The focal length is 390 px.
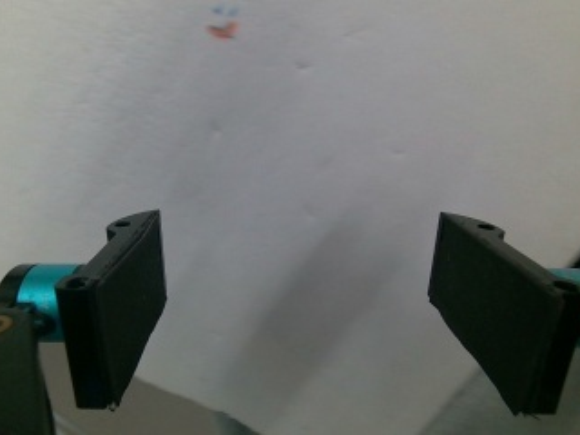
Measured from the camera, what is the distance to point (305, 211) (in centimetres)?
14.4

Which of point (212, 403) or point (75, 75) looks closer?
point (75, 75)

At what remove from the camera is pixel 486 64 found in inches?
5.24

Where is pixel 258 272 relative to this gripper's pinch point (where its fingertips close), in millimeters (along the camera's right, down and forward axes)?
(-13, 13, 35)

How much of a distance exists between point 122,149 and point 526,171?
0.142 m

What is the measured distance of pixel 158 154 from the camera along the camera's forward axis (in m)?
0.140

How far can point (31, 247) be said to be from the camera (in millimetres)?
148

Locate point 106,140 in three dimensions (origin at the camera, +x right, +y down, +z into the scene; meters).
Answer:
(-0.068, -0.028, 0.139)

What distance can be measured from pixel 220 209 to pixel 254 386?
0.074 m

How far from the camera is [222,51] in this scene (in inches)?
5.22

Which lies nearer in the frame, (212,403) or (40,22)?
(40,22)

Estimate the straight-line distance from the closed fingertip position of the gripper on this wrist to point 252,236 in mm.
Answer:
35

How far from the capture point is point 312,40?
0.132 metres

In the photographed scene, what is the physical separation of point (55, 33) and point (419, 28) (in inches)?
4.91

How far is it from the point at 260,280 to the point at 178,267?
0.104ft

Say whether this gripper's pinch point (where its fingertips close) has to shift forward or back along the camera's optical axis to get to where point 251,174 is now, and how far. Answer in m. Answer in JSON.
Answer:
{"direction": "forward", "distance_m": 0.027}

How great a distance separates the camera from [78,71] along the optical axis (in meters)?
0.135

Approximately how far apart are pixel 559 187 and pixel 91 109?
166 mm

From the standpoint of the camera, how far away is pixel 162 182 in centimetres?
14.2

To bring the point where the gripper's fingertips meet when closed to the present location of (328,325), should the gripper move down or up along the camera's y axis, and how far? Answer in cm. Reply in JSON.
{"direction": "down", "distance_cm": 3.4}

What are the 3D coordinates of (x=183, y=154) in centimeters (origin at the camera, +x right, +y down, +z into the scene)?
(-3.9, -2.3, 14.0)

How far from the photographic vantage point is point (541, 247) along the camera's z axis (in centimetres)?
14.5

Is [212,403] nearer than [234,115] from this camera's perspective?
No

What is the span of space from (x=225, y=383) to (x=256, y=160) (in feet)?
0.297

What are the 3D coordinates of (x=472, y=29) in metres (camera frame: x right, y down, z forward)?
(0.058, -0.061, 0.131)
